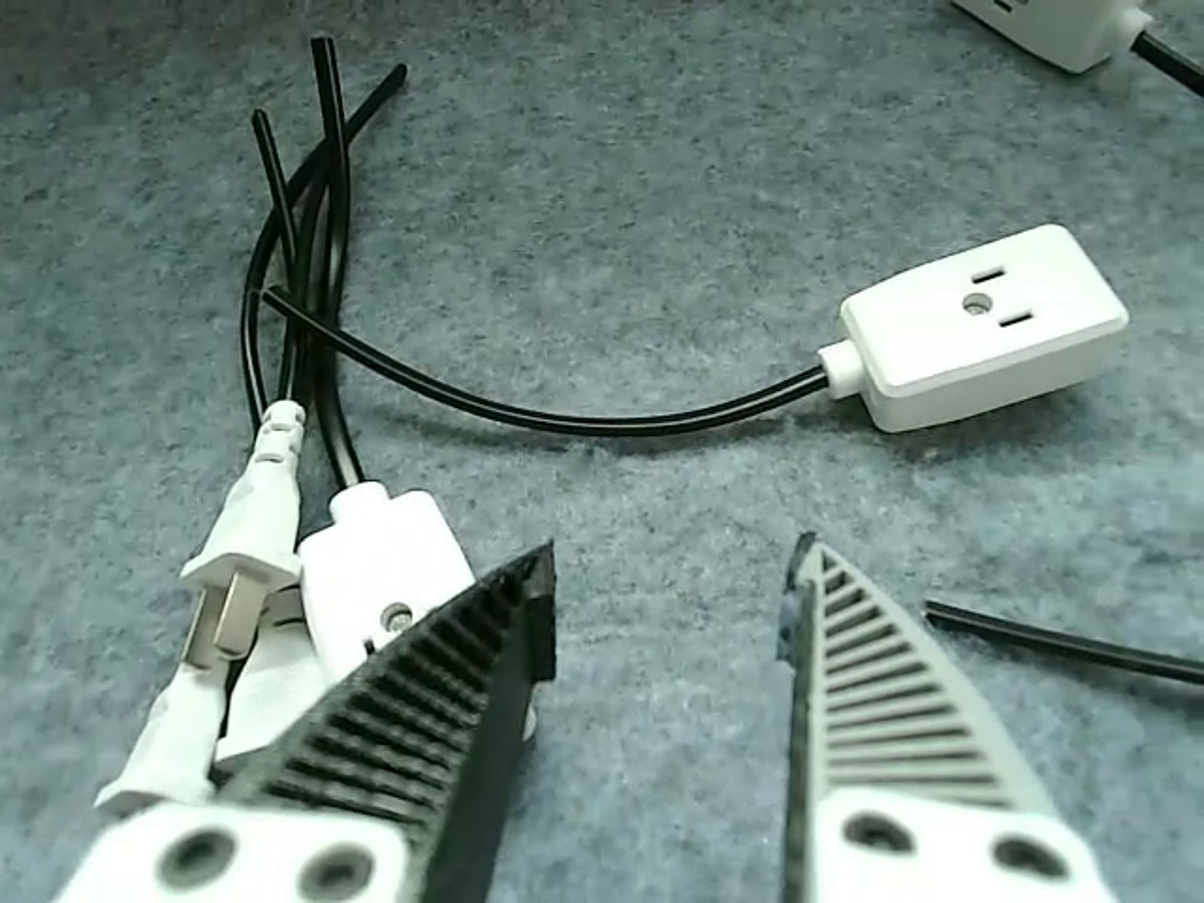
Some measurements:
Q1. How wide is the corded socket at (x=988, y=328), so I know how far to open the claw?
(A) 2.0 cm
(B) 3.2 cm
(C) 5.2 cm
A1. B

